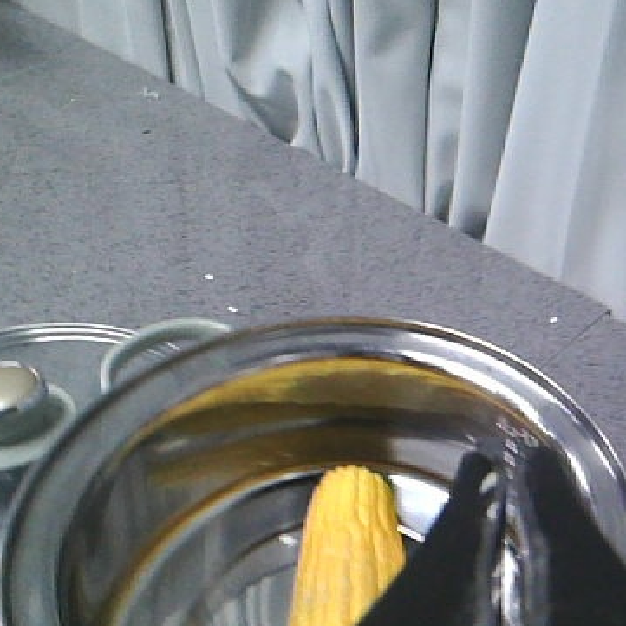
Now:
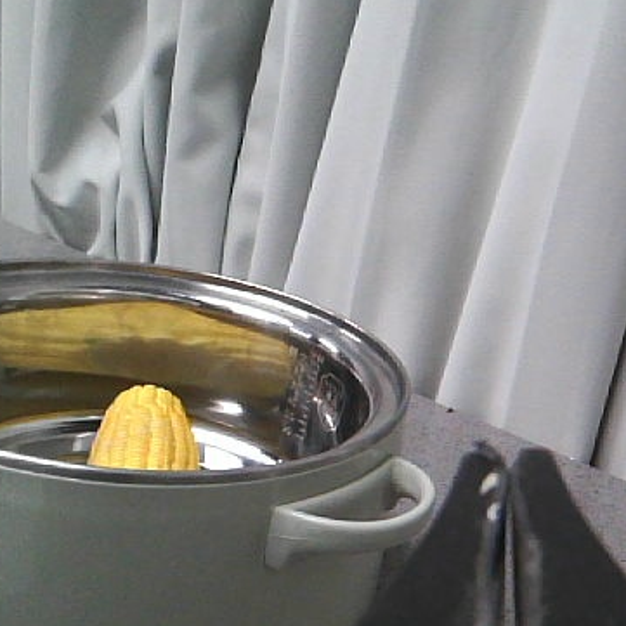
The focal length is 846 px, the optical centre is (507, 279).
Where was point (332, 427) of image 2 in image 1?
hidden
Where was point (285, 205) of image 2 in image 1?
[488, 108]
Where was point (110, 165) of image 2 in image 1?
[300, 47]
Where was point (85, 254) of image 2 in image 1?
[290, 145]
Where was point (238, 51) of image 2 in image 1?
out of view
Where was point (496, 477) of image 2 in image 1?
on the gripper
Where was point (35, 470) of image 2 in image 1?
out of view
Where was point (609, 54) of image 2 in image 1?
out of view
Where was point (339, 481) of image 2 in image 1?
out of view
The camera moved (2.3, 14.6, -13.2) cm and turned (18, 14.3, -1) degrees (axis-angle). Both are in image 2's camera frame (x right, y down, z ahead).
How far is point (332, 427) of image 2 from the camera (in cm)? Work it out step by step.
In image 1: hidden, so can't triangulate
Estimated depth ≈ 46.4 cm
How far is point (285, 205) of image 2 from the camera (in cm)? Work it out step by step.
In image 1: (488, 108)
Lens distortion: small
Corrected for the turn = (488, 108) rotated by (-18, -14.3, 1) degrees = (272, 374)
Disparity in y = 374 − 205 = 169 px
Pixels from centre = 374 − 279 = 95 px
Depth = (focal length × move down − pixels from centre × move ahead) ÷ disparity = (846 × 14.6 − 95 × (-13.2)) ÷ 169 = (12351.6 − (-1254)) ÷ 169 = 13605.6 ÷ 169 = 80.5 cm
